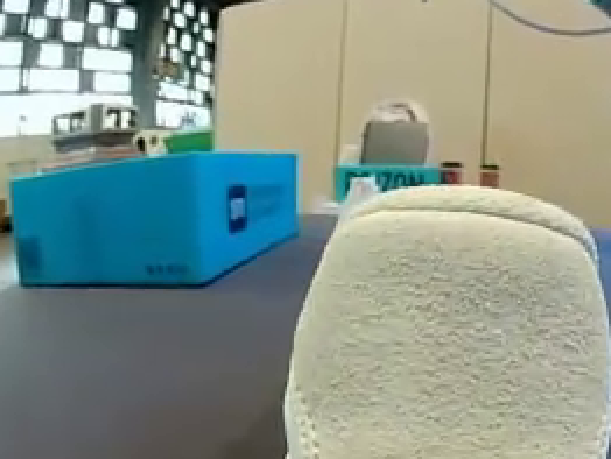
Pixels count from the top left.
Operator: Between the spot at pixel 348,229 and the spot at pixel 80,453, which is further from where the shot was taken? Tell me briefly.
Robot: Farther: the spot at pixel 80,453
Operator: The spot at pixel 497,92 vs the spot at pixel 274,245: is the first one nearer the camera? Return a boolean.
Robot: false
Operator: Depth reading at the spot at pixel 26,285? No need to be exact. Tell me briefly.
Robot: Around 60 cm.
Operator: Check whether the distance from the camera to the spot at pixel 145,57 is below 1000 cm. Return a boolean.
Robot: true
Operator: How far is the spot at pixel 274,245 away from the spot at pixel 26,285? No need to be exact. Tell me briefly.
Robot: That's roughly 37 cm.
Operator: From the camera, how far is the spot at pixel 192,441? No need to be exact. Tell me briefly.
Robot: Looks like 22 cm.
